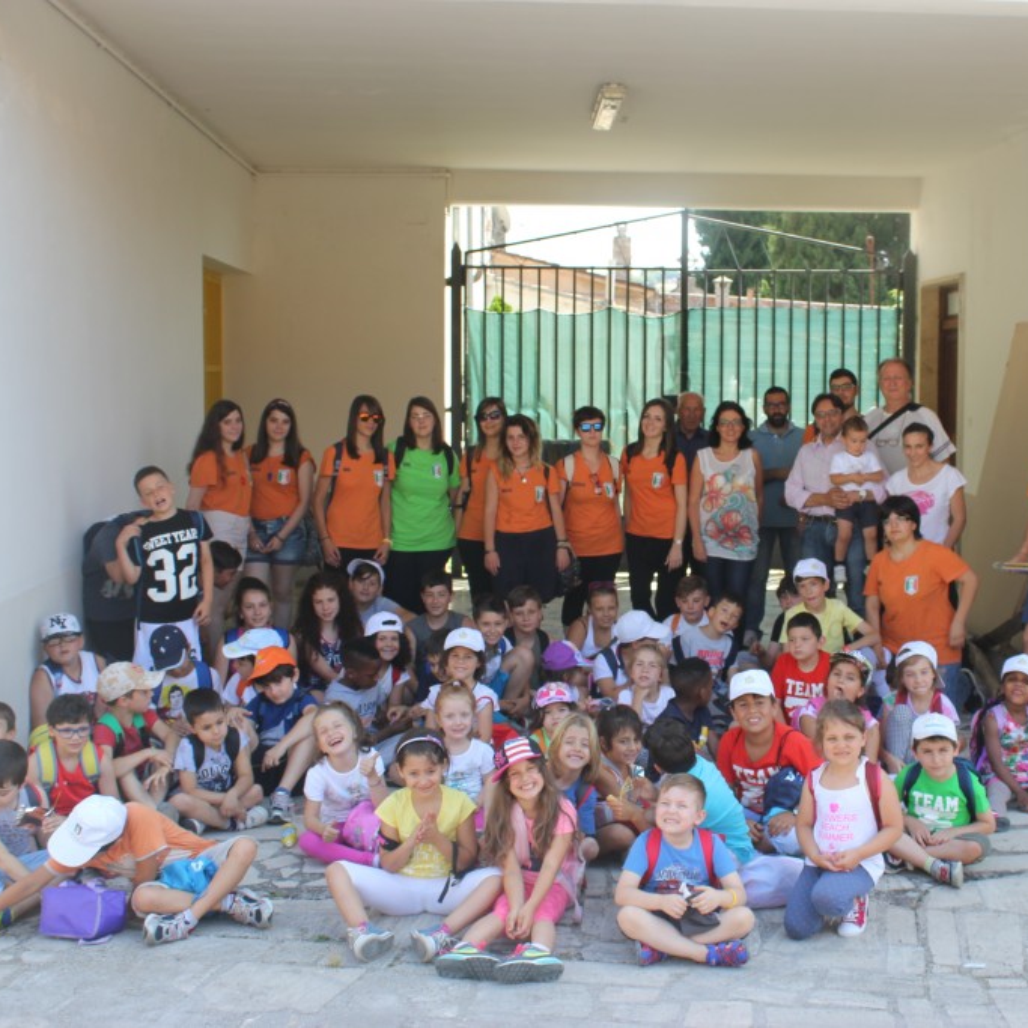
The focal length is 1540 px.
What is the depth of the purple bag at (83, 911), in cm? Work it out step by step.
Edge pixels: (39, 912), (127, 912)
Actual span ≈ 26.4 cm
Apparent span = 127 − 39 = 88 px
Depth = focal length × actual span ÷ apparent span = 1540 × 26.4 ÷ 88 = 462.0 cm
